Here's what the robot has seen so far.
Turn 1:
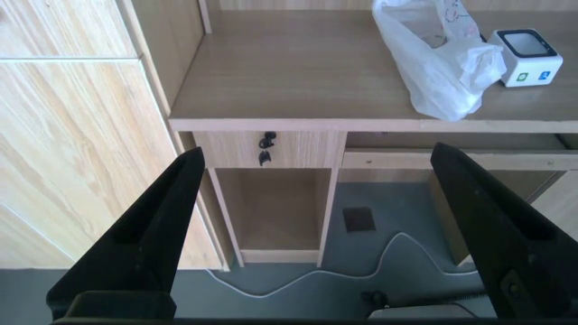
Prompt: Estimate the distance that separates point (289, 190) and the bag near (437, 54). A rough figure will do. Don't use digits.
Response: Sixty-nine centimetres

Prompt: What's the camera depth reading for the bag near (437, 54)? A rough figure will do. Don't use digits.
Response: Forty-seven centimetres

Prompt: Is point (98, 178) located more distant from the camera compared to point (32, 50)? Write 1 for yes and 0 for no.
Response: 1

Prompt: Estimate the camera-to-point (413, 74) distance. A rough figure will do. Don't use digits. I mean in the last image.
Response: Fifty-one centimetres

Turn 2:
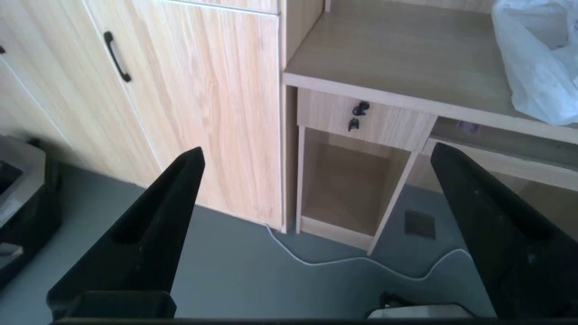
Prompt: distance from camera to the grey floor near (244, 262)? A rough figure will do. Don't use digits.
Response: One hundred two centimetres

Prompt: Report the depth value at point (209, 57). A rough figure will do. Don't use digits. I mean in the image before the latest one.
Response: Sixty-one centimetres

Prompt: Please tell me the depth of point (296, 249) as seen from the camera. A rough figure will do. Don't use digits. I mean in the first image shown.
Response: Ninety-three centimetres

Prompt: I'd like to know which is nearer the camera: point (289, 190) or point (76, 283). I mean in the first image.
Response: Point (76, 283)

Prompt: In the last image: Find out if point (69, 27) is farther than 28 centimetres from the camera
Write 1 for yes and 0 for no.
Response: 1

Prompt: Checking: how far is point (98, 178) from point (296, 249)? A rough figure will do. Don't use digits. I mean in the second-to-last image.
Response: Fifty-eight centimetres

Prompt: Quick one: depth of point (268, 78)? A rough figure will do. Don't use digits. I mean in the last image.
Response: Fifty-nine centimetres

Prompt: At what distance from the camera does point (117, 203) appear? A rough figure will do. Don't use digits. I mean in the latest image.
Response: One hundred fourteen centimetres

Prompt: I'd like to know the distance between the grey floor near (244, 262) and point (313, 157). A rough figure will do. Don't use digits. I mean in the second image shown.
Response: Forty-four centimetres

